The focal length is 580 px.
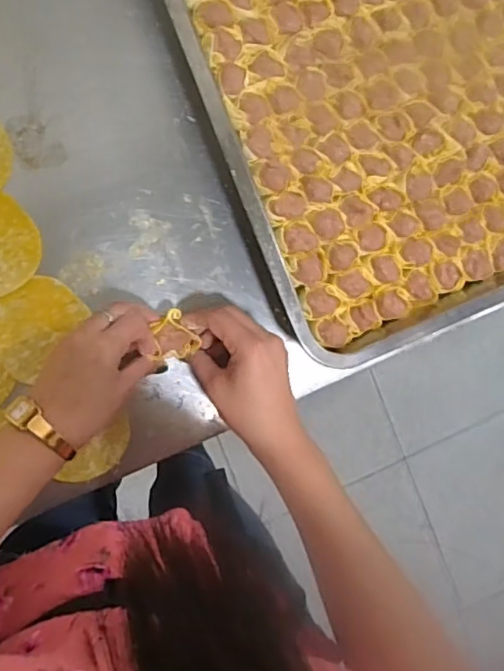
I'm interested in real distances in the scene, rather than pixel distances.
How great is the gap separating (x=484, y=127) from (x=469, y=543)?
119.9 cm

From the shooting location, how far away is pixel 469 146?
20.58 inches

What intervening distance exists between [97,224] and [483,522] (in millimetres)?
1333

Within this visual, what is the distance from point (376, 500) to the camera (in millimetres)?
1435

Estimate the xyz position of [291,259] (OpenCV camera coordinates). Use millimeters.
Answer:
(29, -65, 478)

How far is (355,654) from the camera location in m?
0.393

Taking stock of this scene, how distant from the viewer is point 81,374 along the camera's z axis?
38.3 centimetres

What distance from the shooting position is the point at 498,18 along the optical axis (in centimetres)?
52.5

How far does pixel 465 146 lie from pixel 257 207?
0.204 metres

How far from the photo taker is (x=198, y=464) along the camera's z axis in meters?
0.800

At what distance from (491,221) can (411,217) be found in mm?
79

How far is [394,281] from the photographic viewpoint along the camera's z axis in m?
0.507

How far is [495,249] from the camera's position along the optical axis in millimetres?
534

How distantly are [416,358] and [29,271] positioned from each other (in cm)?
113.3

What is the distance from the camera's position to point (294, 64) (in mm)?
483

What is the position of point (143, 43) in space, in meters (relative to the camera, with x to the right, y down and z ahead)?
(-0.094, -0.252, 0.471)

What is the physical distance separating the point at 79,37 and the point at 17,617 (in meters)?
0.436

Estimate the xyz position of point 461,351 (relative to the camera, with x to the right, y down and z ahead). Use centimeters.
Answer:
(49.0, 2.9, 147.3)
